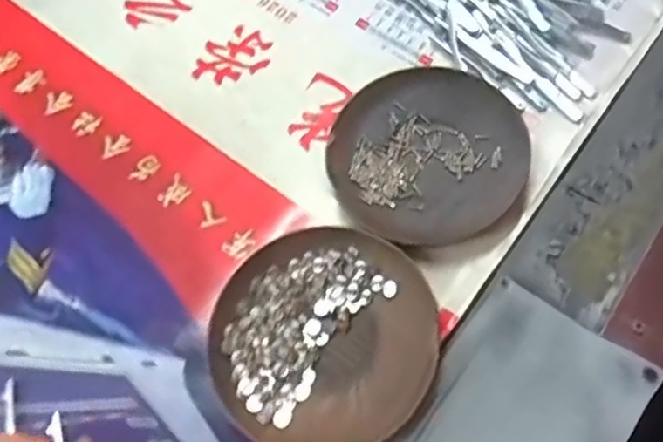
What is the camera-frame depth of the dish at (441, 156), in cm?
39.1
